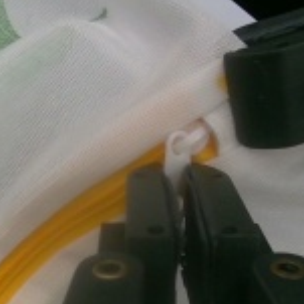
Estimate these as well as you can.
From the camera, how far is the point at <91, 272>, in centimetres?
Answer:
~7.2 centimetres
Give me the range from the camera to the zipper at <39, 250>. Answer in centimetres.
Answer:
~13.4 centimetres
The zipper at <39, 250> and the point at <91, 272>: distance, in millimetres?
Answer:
~68 millimetres
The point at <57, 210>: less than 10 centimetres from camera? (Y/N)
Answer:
N
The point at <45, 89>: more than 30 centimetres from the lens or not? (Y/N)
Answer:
N
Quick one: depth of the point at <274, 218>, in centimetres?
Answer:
~17.7 centimetres
